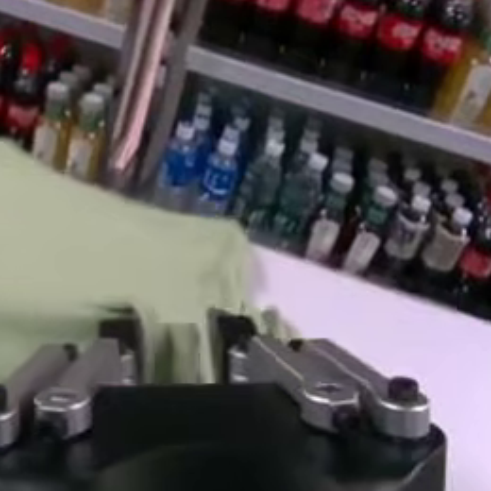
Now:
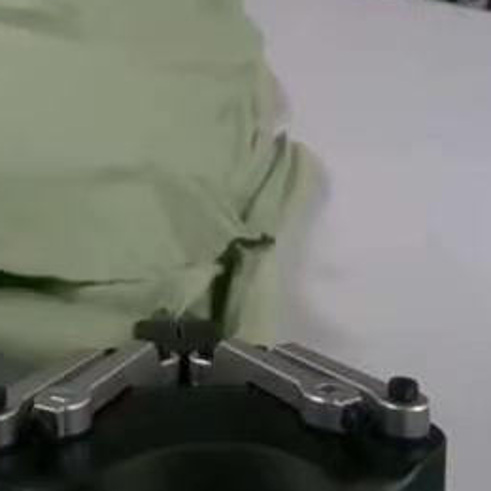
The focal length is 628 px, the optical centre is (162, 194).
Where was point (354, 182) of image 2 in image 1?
out of view
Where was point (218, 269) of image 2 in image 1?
out of view
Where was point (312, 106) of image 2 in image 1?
out of view
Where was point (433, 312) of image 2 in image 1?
out of view
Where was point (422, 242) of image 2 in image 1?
out of view
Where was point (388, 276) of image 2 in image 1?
out of view
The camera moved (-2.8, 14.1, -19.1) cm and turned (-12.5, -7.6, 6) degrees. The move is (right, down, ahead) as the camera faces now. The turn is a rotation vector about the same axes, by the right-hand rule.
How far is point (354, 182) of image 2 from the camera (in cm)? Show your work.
In image 1: out of view, so can't triangulate
Depth ≈ 38.4 cm
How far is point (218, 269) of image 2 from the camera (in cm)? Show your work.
In image 1: out of view, so can't triangulate
Depth ≈ 31.1 cm
